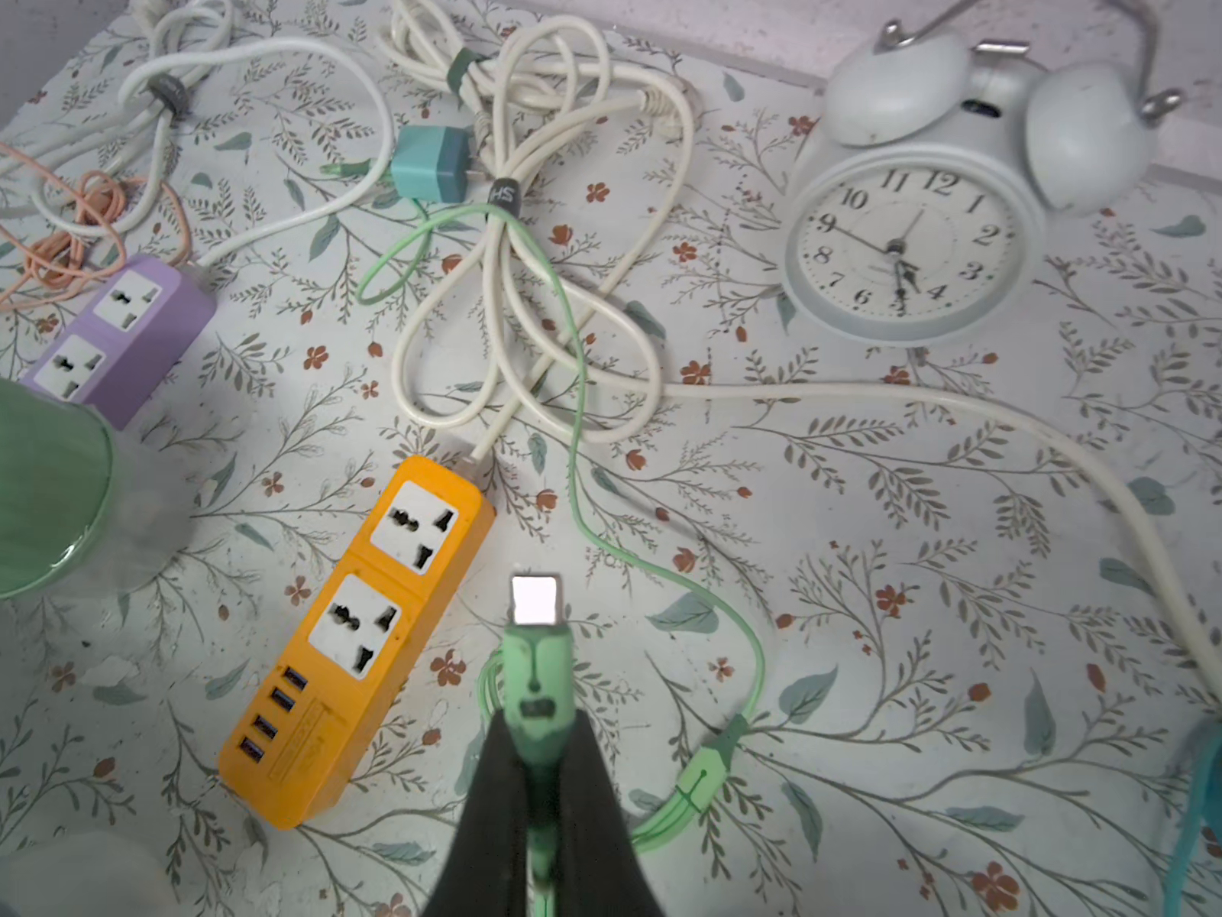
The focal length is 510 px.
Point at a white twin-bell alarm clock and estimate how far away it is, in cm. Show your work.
Location: (961, 141)
Edges: (865, 46), (1045, 231)
Apparent size = sqrt((1045 - 865)^2 + (231 - 46)^2) = 258 px
Physical size: about 9.6 cm
Distance = focal length * physical size / apparent size = 510 * 9.6 / 258 = 19.0 cm
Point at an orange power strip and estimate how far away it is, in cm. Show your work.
Location: (295, 750)
Edges: (307, 613), (406, 675)
Apparent size = sqrt((406 - 307)^2 + (675 - 613)^2) = 117 px
Physical size: about 5.5 cm
Distance = focal length * physical size / apparent size = 510 * 5.5 / 117 = 24.0 cm
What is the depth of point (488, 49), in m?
0.412
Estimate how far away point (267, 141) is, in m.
0.402
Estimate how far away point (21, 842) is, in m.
0.252
